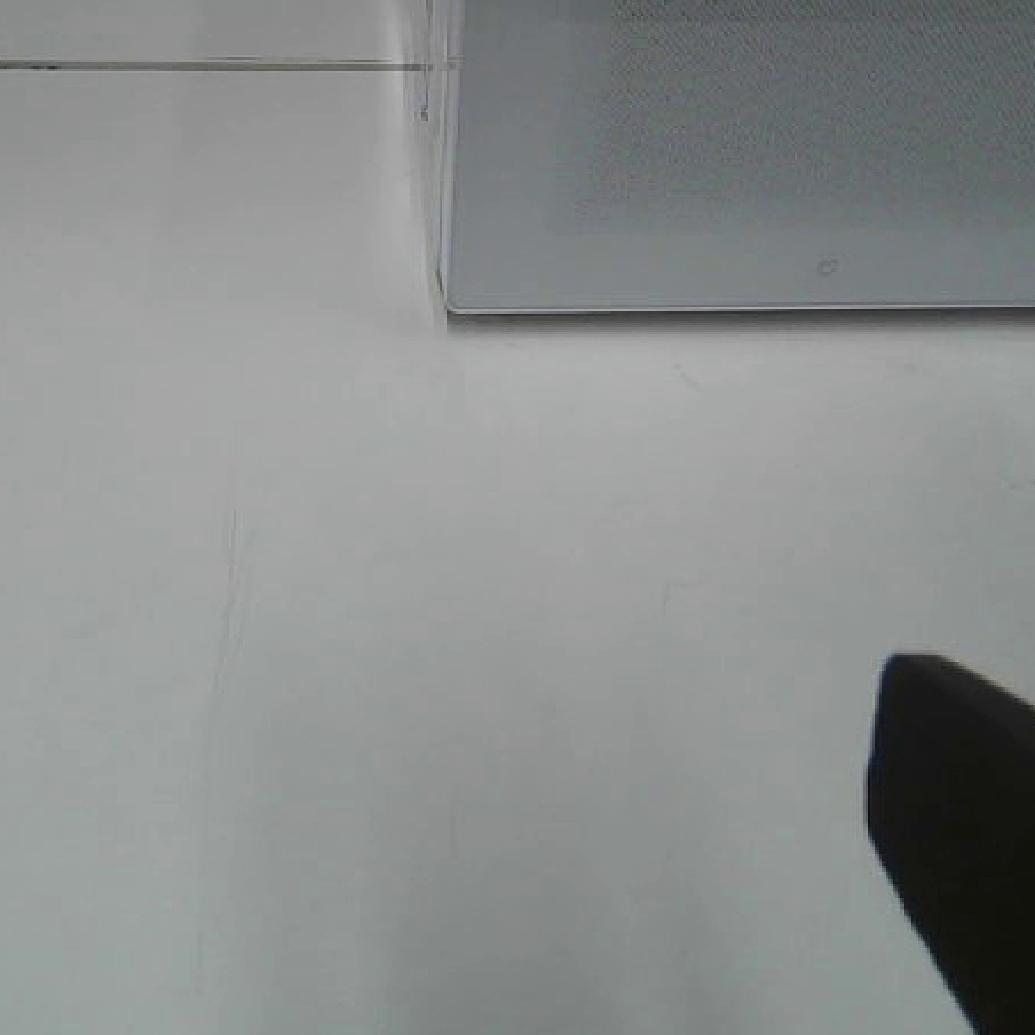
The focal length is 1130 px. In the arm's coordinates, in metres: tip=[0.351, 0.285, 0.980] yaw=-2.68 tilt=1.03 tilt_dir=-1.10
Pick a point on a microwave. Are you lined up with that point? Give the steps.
Microwave: pixel (649, 145)
Going straight down, the gripper lands: below the image
Gap right in the image ≈ 0.094 m
Gap up in the image ≈ 0.345 m
Image right, in the arm's axes = (cos(yaw), sin(yaw)) = (cos(-2.68), sin(-2.68)) = (-0.895, -0.445)
Image up, in the arm's axes = (-sin(yaw), cos(yaw)) = (0.445, -0.895)
Move = gap right × image right + gap up × image up = 0.094 × (-0.895, -0.445) + 0.345 × (0.445, -0.895) = (0.069, -0.351) m
New position = tip + move = (0.351, 0.285) + (0.069, -0.351) = (0.420, -0.066) m
Distance to move = √(0.069² + (-0.351)²) = 0.358 m
Lined up (within 0.02 m)? 0.358 ≥ 0.02, so no
